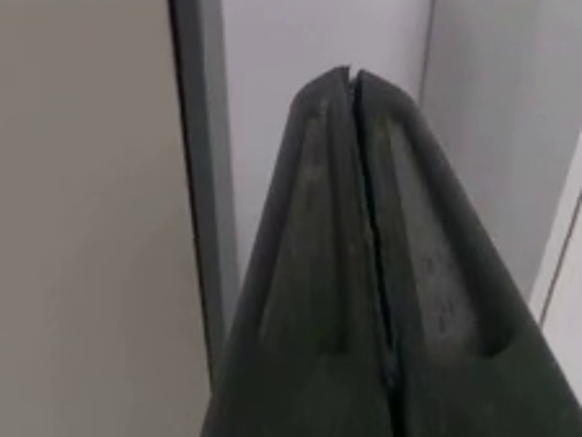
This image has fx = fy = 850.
farther of pixel <151, 402> and pixel <562, 84>	pixel <151, 402>
farther from camera (pixel <130, 42> vs pixel <151, 319>)	pixel <151, 319>
shallower of pixel <140, 14> and pixel <197, 381>	pixel <140, 14>
true distance pixel <151, 319> to pixel <197, 381> (cm)	6
viewer distance to pixel <159, 24> (cm)	32
spatial distance pixel <562, 84> to pixel <130, 42> (cm)	20
